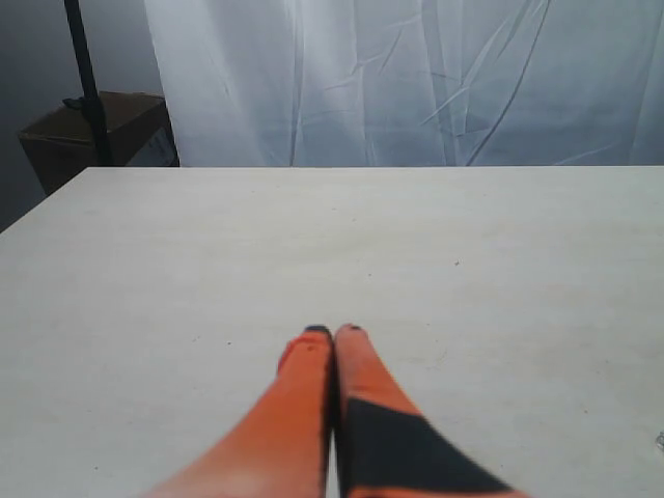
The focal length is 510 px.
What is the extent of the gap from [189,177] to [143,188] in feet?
0.19

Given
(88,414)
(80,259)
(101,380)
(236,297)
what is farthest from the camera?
(80,259)

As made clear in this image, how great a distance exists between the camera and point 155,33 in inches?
29.04

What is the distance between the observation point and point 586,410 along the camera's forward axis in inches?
13.27

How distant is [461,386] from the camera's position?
0.36 metres

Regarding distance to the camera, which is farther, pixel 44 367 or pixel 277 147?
pixel 277 147

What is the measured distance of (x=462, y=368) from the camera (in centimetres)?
37.2

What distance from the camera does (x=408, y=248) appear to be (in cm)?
51.7

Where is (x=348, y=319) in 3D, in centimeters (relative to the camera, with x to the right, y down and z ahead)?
(1.5, 7.7, 42.4)

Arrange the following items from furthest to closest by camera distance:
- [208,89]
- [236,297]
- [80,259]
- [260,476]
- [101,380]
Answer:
[208,89]
[80,259]
[236,297]
[101,380]
[260,476]

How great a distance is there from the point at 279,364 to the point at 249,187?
0.33 meters

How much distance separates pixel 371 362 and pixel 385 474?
35 millimetres

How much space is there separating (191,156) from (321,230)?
370 millimetres

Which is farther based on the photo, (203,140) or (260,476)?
(203,140)

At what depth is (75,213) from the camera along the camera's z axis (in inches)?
23.87

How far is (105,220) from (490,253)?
42.4 cm

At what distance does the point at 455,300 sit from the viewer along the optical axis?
441 millimetres

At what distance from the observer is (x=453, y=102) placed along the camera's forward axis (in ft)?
2.57

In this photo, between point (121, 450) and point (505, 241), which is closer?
point (121, 450)

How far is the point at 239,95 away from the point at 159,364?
1.646ft

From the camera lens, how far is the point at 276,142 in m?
0.82

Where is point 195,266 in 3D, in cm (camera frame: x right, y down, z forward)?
(-13.2, 3.9, 50.0)

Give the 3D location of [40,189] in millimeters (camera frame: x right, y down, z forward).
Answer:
(-577, -73, 1027)
